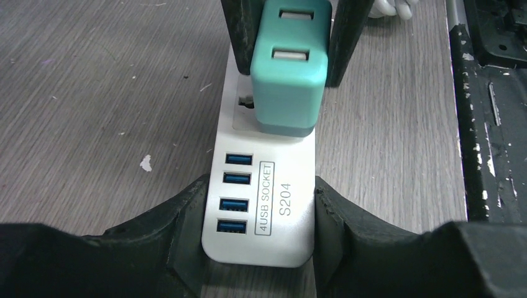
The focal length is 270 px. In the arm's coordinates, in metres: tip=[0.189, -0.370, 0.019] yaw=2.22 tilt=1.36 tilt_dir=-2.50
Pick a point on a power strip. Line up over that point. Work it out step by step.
Power strip: at (283, 214)
Spot straight below the gripper: (258, 182)
Gap right in the image ≈ 0.010 m
Gap up in the image ≈ -0.025 m
Image right, in the arm's axes = (cos(yaw), sin(yaw)) = (cos(2.22), sin(2.22)) = (-0.605, 0.797)
Image up, in the arm's axes = (-sin(yaw), cos(yaw)) = (-0.797, -0.605)
Move = gap right · image right + gap up · image up = 0.010 · (-0.605, 0.797) + (-0.025) · (-0.797, -0.605) = (0.014, 0.023) m
New position = tip + move = (0.189, -0.370) + (0.014, 0.023) = (0.203, -0.347) m
Distance to move = √(0.014² + 0.023²) = 0.027 m
Lined up before the move (within 0.02 m)? 0.027 ≥ 0.02, so no
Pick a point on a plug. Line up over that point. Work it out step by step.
Plug: at (289, 74)
Spot straight below the gripper: (258, 182)
Gap right in the image ≈ 0.008 m
Gap up in the image ≈ 0.008 m
Image right, in the arm's axes = (cos(yaw), sin(yaw)) = (cos(2.22), sin(2.22)) = (-0.605, 0.797)
Image up, in the arm's axes = (-sin(yaw), cos(yaw)) = (-0.797, -0.605)
Move = gap right · image right + gap up · image up = 0.008 · (-0.605, 0.797) + 0.008 · (-0.797, -0.605) = (-0.011, 0.002) m
New position = tip + move = (0.189, -0.370) + (-0.011, 0.002) = (0.178, -0.368) m
Distance to move = √((-0.011)² + 0.002²) = 0.011 m
Lined up before the move (within 0.02 m)? 0.011 < 0.02, so yes
